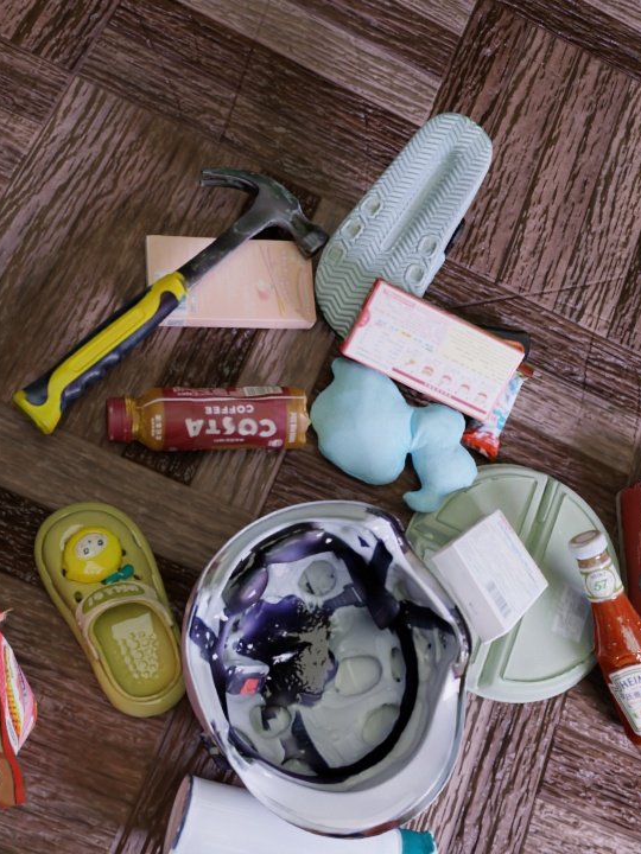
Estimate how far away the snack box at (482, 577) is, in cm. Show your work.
Edges: (460, 534), (518, 622)
Actual size parallel to the image plane ≈ 9.1 cm
Size in the image = √((518 − 460)² + (622 − 534)²) = 105 px
Focal length ≈ 1090 px
Depth = focal length × actual size / size in the image = 1090 × 9.1 / 105 = 94.5 cm
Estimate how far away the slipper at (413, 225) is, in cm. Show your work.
Edges: (485, 131), (328, 325)
Actual size parallel to the image plane ≈ 24.2 cm
Size in the image = √((485 − 328)² + (325 − 131)²) = 250 px
Depth = focal length × actual size / size in the image = 1090 × 24.2 / 250 = 105.5 cm
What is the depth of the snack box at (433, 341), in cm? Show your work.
Edges: (358, 315), (505, 388)
Actual size parallel to the image plane ≈ 15.3 cm
Size in the image = √((505 − 358)² + (388 − 315)²) = 164 px
Depth = focal length × actual size / size in the image = 1090 × 15.3 / 164 = 101.7 cm
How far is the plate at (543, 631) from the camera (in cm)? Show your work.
Edges: (505, 463), (505, 701)
Actual size parallel to the image plane ≈ 22.6 cm
Size in the image = 701 − 463 = 238 px
Depth = focal length × actual size / size in the image = 1090 × 22.6 / 238 = 103.5 cm
